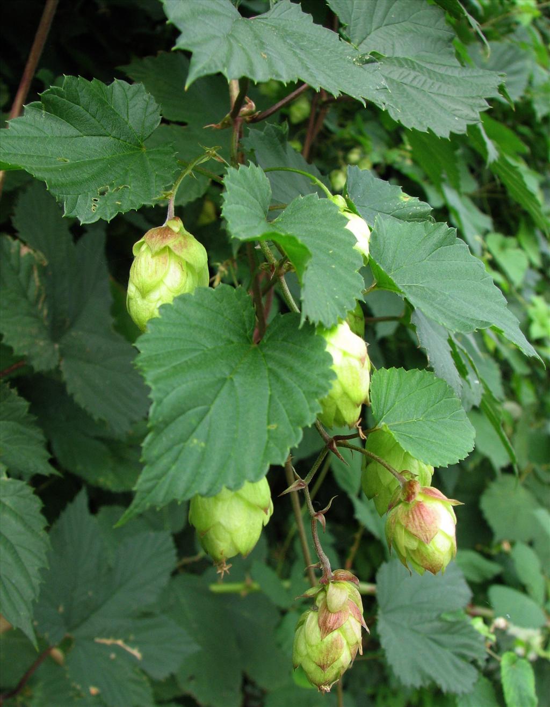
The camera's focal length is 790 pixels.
[request] What is the true length of the large green leaf at 81,314, not its size in pixels in cm? Roughly is fine. Spell it out.
[reply] Eleven centimetres
[request] How long is the green hop cone at 330,630 in actual size in cm? Roughly is fine. Spell it out.
[reply] Three centimetres
